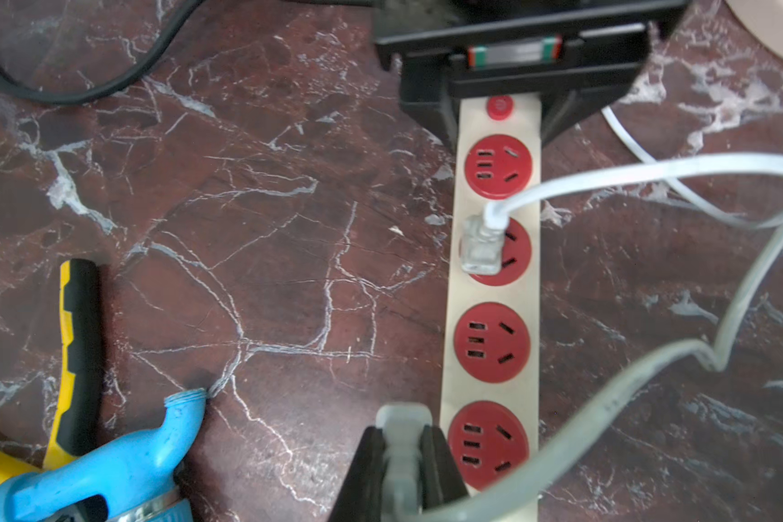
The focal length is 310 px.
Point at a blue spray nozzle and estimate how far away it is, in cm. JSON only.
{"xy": [126, 473], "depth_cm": 15.7}
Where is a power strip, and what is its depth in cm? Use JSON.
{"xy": [516, 393], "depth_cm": 14.3}
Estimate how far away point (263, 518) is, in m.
0.174
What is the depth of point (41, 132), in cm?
24.0
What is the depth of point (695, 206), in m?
0.190
